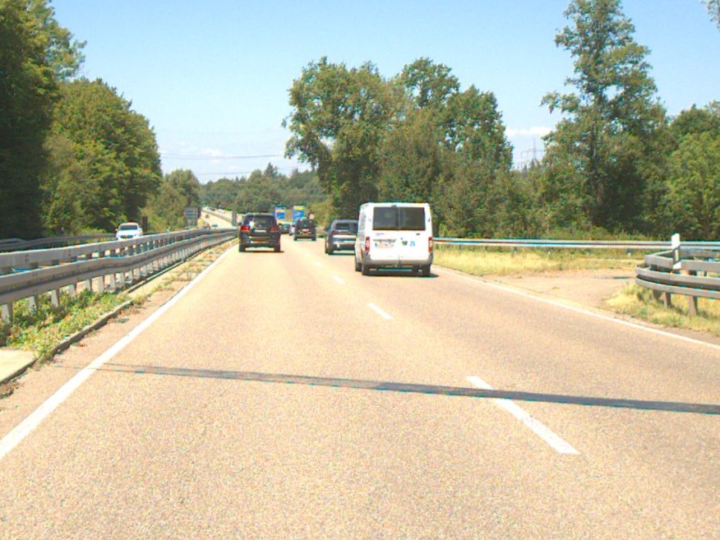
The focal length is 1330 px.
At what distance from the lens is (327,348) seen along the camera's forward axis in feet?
50.9

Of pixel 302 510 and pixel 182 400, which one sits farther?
pixel 182 400

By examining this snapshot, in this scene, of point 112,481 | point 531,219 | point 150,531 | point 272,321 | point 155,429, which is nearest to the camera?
point 150,531

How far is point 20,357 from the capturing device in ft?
43.6

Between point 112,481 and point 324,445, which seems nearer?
point 112,481

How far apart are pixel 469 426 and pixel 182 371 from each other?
13.2ft

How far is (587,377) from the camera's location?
13.0 meters

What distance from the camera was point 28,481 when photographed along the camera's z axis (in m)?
7.60

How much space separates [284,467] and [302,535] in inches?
68.3

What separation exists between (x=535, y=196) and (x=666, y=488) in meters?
68.6

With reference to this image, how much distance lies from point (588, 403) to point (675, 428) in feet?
4.23

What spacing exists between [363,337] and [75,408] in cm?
730

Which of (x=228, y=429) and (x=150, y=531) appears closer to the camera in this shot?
(x=150, y=531)

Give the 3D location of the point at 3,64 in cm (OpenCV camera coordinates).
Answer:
(-1834, -1006, 6711)

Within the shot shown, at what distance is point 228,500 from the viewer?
717 centimetres

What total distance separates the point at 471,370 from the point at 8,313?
632 centimetres

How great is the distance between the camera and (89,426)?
9559 millimetres

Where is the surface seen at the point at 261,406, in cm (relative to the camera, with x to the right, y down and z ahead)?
(-79, 104, 1072)

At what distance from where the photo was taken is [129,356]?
1437 cm

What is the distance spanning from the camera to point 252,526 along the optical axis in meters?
6.61

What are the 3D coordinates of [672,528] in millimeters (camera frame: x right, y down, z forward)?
(1567, 1235, 6823)

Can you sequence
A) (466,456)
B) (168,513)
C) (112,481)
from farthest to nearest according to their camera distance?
(466,456), (112,481), (168,513)

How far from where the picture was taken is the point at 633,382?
12554 mm
